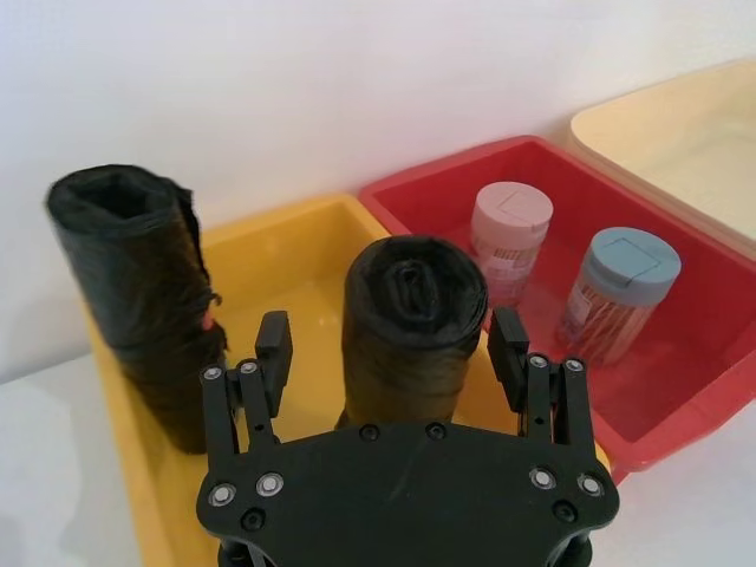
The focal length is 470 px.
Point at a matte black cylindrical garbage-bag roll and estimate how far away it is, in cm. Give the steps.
Location: (414, 295)
Edges: (342, 330), (478, 338)
Size in pixels = √((478 - 342)² + (338 - 330)²) = 136 px
True size ≈ 4.0 cm
Depth = focal length × true size / size in pixels = 470 × 4.0 / 136 = 13.8 cm
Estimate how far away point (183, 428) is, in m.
0.24
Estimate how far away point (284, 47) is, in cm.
25.3
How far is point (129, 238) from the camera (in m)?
0.15
